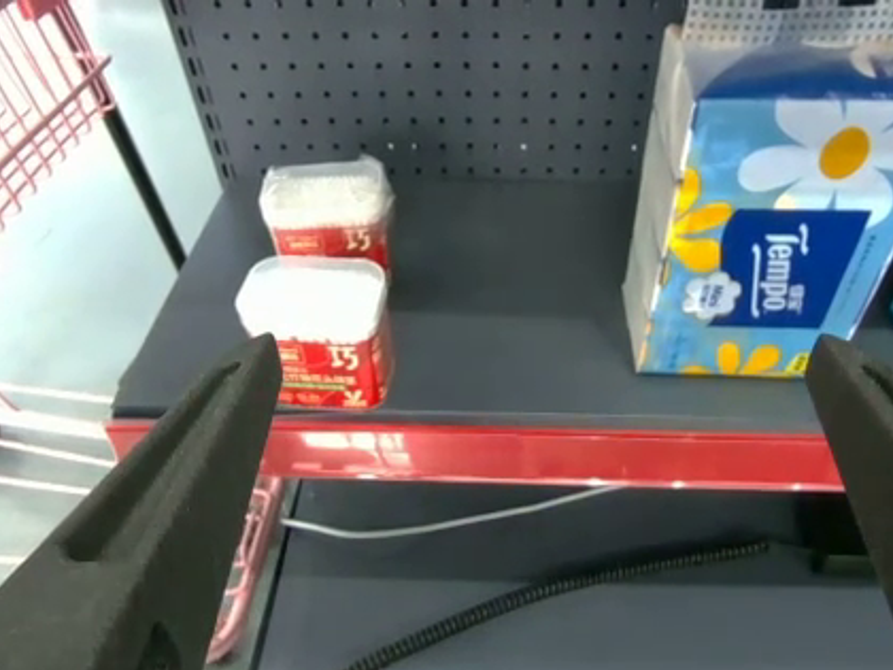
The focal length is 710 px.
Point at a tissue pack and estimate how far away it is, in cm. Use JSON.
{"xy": [798, 203], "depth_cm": 39.7}
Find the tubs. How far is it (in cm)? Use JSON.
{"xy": [315, 328], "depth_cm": 43.2}
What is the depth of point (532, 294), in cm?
57.3
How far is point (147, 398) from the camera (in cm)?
49.9
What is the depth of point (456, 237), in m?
0.62
